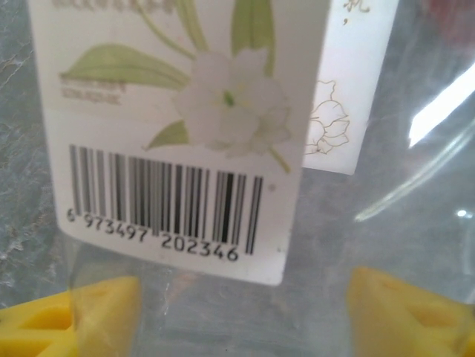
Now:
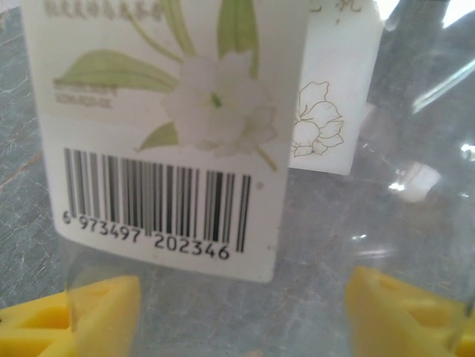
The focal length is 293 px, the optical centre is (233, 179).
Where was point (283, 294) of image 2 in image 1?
on the gripper
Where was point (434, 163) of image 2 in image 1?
out of view
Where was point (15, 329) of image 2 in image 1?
on the gripper
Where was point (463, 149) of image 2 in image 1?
out of view
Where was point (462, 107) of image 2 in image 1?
out of view
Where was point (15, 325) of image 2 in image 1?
on the gripper
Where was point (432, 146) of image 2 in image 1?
out of view
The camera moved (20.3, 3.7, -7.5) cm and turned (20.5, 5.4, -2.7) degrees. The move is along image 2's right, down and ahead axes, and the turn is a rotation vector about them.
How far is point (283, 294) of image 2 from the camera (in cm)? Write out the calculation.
Same point in image 1: it moves with the camera, so can't triangulate
Estimated depth ≈ 7.5 cm
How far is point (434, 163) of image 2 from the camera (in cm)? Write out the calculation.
Same point in image 1: out of view, so can't triangulate
Estimated depth ≈ 27.1 cm
